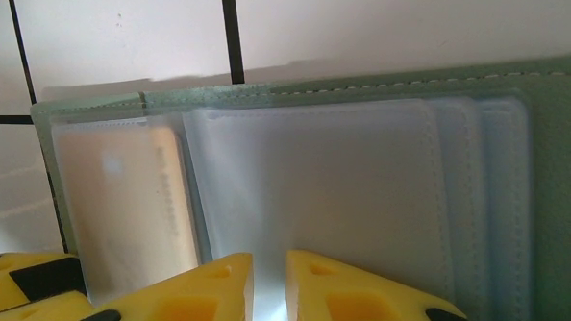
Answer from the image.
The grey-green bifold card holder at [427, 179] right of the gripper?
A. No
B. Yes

B

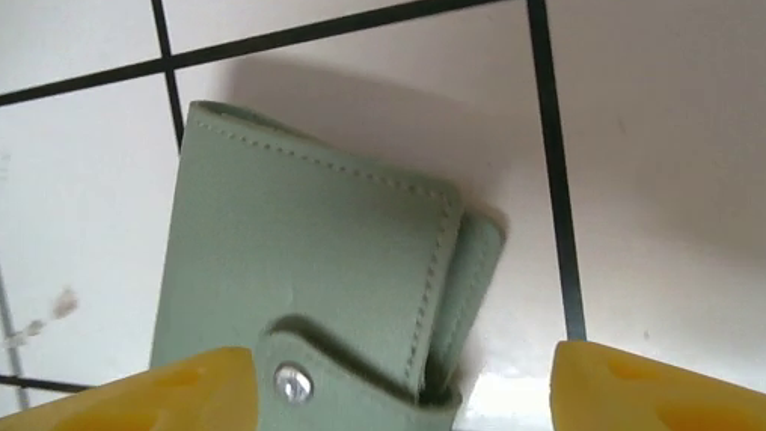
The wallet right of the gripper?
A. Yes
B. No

B

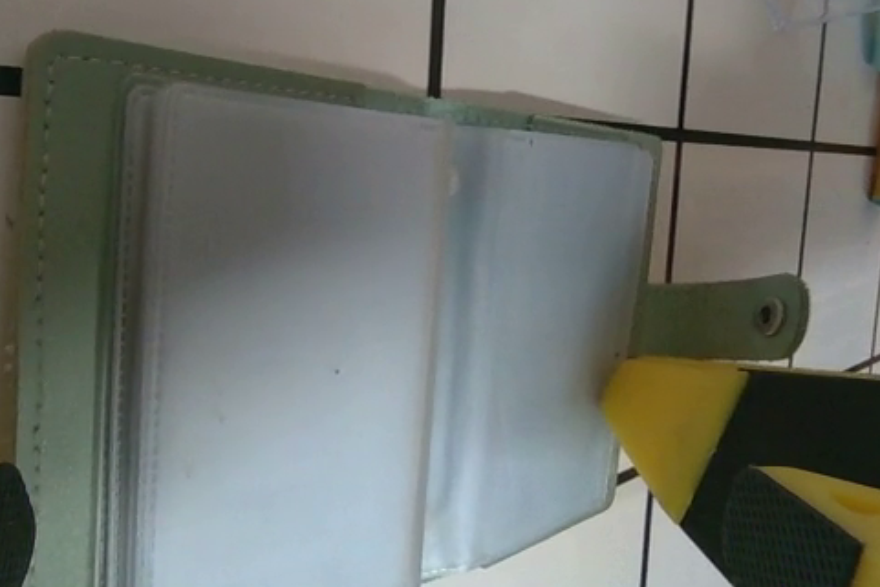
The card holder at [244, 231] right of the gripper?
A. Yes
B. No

B

